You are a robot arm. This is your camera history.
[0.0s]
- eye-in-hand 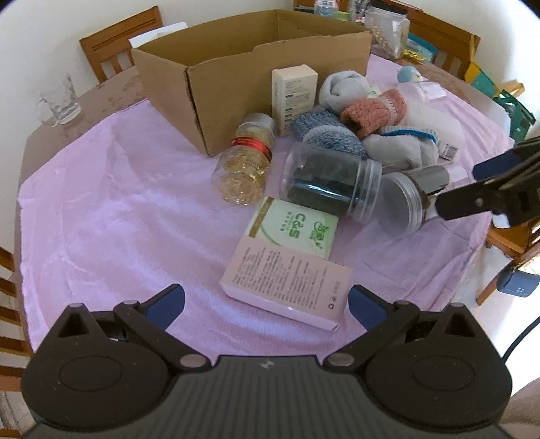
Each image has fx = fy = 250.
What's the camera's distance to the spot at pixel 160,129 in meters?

0.305 m

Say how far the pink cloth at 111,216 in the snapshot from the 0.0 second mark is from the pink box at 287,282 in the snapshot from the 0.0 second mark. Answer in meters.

0.191 m

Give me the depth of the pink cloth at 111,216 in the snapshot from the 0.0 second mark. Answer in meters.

0.224 m

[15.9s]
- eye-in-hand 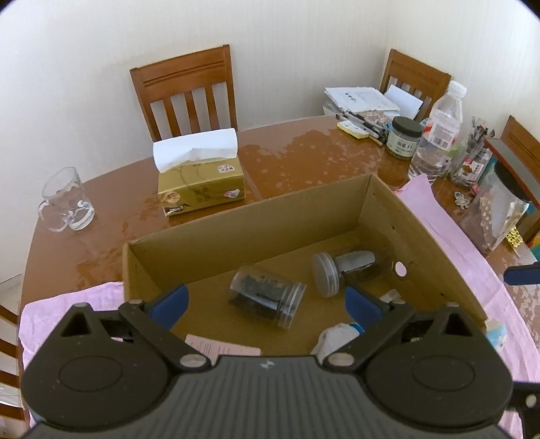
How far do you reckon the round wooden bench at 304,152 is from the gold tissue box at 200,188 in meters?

0.242 m

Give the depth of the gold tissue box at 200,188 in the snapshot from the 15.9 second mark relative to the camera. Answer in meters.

0.362 m

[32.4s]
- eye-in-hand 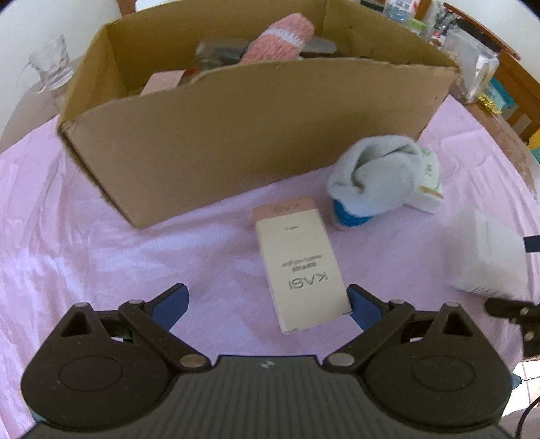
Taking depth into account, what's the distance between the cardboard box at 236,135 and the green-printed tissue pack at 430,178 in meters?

0.171 m

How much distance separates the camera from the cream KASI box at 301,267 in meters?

0.138 m

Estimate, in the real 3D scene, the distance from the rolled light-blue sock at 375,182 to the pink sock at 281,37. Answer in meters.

0.146 m

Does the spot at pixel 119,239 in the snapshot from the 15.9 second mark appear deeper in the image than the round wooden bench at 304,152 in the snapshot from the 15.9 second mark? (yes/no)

no

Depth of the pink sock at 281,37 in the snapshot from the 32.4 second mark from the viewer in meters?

0.167 m

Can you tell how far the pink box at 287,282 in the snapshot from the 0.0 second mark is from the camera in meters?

0.154 m

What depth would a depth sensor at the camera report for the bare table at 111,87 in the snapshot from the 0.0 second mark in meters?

0.447 m

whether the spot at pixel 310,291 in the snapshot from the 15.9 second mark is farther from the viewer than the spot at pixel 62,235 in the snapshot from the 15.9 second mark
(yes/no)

no

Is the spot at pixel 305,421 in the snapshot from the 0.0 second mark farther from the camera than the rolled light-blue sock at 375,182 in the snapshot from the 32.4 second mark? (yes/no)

no

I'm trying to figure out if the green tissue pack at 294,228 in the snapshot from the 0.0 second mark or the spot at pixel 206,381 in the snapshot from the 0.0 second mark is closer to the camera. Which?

the spot at pixel 206,381 in the snapshot from the 0.0 second mark

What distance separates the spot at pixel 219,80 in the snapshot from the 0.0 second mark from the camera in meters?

0.200 m

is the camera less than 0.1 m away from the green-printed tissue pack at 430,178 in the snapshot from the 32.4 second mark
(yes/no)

no

